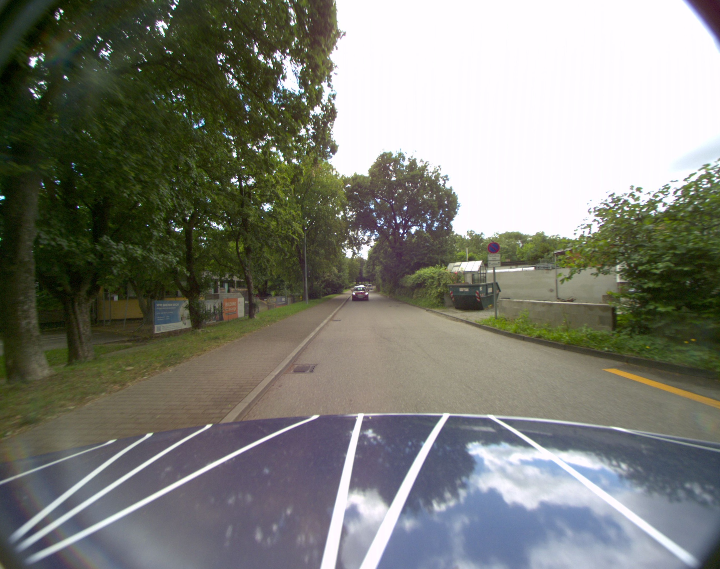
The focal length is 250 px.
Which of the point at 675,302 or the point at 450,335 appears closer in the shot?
the point at 675,302

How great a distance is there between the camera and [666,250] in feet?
15.8

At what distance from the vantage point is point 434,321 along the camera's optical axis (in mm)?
11475

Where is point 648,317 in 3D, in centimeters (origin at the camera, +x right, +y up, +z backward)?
(551, -58, -484)

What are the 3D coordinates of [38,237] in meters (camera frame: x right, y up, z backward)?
(-5.34, 0.82, -4.17)

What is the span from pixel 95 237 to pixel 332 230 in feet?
55.3

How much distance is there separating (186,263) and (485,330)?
11.1m

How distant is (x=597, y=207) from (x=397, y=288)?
28105 mm

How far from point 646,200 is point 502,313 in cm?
488

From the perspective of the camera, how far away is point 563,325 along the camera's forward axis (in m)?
6.77

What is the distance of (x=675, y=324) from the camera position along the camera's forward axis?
451cm

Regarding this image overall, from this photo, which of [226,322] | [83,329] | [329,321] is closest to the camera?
[83,329]

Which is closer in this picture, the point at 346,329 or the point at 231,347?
the point at 231,347

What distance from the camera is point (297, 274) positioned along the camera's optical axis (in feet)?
96.5

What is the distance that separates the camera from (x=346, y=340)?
25.8 feet

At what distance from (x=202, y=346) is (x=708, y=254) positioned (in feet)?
34.6

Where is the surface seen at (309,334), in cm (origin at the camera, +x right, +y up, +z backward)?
(-176, -159, -858)

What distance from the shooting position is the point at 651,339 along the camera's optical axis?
198 inches

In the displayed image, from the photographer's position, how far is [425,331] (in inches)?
358

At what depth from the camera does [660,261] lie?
15.4ft

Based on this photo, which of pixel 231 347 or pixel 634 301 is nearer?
pixel 634 301

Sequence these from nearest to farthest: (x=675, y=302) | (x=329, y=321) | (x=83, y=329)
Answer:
1. (x=675, y=302)
2. (x=83, y=329)
3. (x=329, y=321)

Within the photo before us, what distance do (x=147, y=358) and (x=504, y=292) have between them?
61.2ft
